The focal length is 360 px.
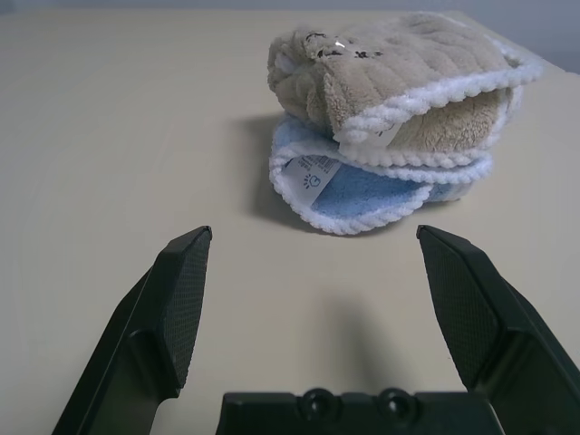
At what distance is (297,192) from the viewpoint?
0.646 feet

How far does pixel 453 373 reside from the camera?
5.61 inches

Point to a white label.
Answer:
(314, 176)

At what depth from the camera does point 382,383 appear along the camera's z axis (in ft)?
0.46

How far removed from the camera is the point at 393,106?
150 millimetres

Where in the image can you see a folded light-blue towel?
[362,194]

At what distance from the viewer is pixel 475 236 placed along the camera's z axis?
0.20m

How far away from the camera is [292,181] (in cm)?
19.5

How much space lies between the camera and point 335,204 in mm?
204
